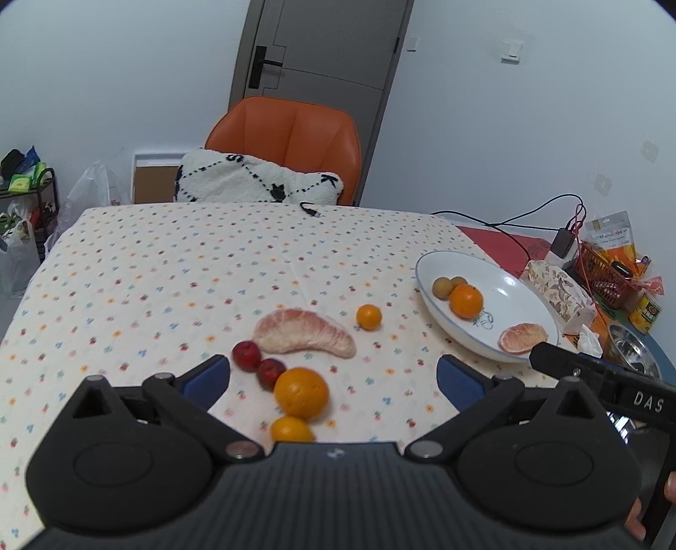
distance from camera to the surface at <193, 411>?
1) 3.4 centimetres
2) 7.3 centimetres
2)
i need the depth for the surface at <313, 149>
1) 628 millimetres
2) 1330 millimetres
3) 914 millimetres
3)
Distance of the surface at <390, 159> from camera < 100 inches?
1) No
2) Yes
2)
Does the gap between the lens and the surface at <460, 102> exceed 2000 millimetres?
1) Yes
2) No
2)
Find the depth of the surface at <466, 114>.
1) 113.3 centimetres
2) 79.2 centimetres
1)
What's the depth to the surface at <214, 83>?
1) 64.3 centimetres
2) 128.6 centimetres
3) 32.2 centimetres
2)
